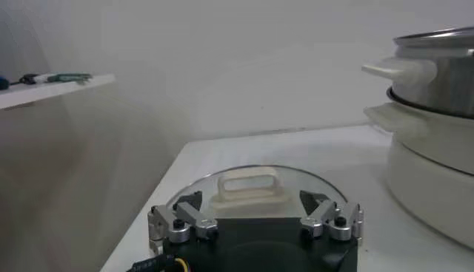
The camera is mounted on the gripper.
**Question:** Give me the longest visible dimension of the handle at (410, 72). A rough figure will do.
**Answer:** 8cm.

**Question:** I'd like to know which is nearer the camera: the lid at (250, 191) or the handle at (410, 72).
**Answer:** The handle.

